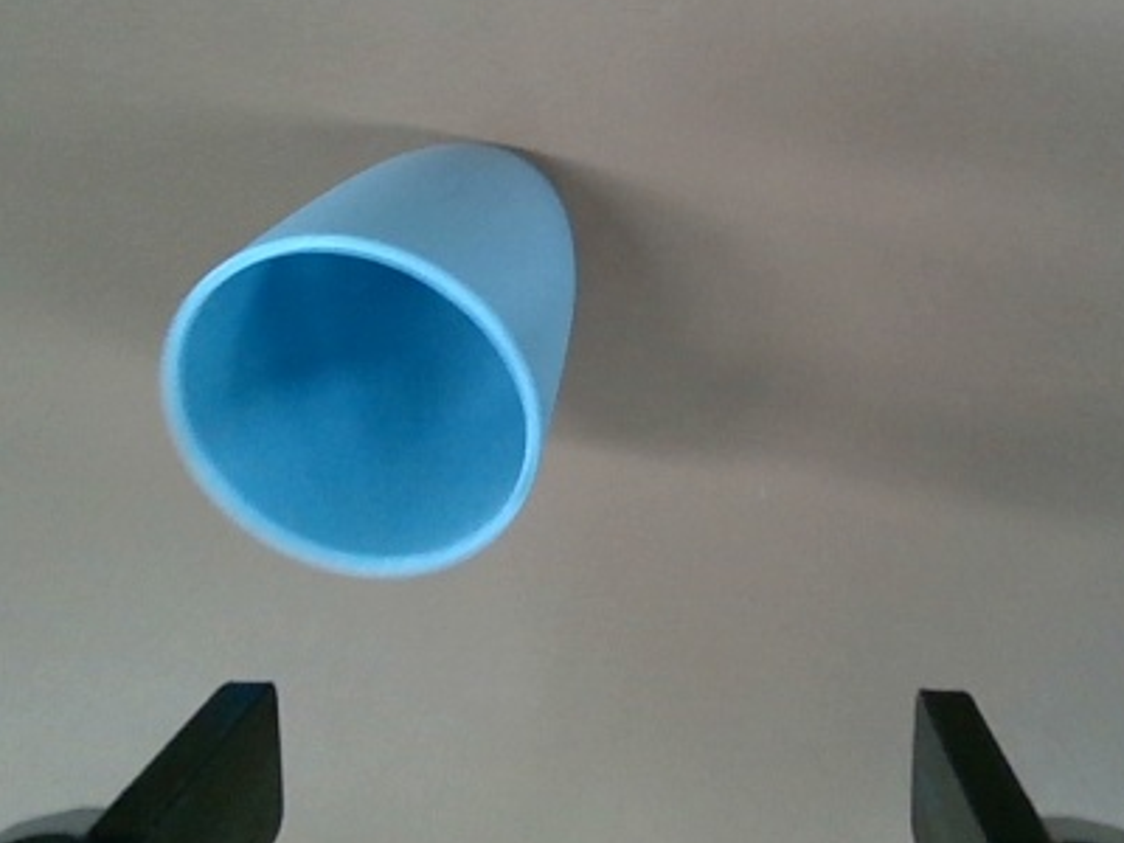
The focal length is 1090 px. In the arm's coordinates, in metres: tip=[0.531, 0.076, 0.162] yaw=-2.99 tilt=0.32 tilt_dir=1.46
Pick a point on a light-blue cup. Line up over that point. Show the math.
Light-blue cup: at (363, 369)
Spot straight below the gripper: (682, 287)
Gap right in the picture ≈ -0.081 m
Gap up in the picture ≈ -0.007 m
Picture right, in the arm's axes = (cos(yaw), sin(yaw)) = (cos(-2.99), sin(-2.99)) = (-0.989, -0.151)
Picture up, in the arm's axes = (-sin(yaw), cos(yaw)) = (0.151, -0.989)
Move = gap right × picture right + gap up × picture up = -0.081 × (-0.989, -0.151) + (-0.007) × (0.151, -0.989) = (0.079, 0.019) m
New position = tip + move = (0.531, 0.076) + (0.079, 0.019) = (0.610, 0.095) m
Length of the move = √(0.079² + 0.019²) = 0.081 m
Lined up to begin with (within 0.02 m)? 0.081 ≥ 0.02, so no
